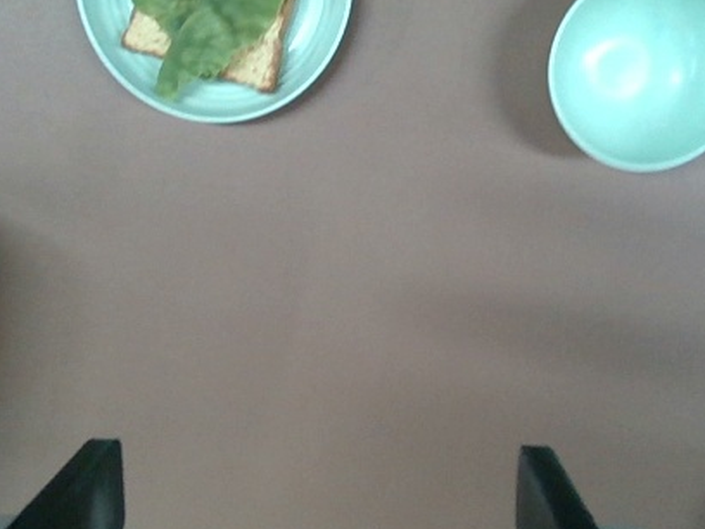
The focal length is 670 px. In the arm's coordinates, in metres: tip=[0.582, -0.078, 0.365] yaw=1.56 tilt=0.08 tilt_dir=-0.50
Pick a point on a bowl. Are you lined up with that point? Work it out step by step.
Bowl: at (652, 56)
Going straight down, the gripper lands at: (367, 235)
Error right in the image: about 0.210 m
Error up in the image: about 0.131 m
Image right, in the arm's axes = (cos(yaw), sin(yaw)) = (cos(1.56), sin(1.56)) = (0.011, 1.000)
Image up, in the arm's axes = (-sin(yaw), cos(yaw)) = (-1.000, 0.011)
Move = error right * image right + error up * image up = 0.210 * (0.011, 1.000) + 0.131 * (-1.000, 0.011) = (-0.129, 0.211) m
Goal = tip + move = (0.582, -0.078) + (-0.129, 0.211) = (0.453, 0.133) m
Distance to move = sqrt((-0.129)^2 + 0.211^2) = 0.247 m
Lined up (within 0.02 m)? 0.247 >= 0.02, so no
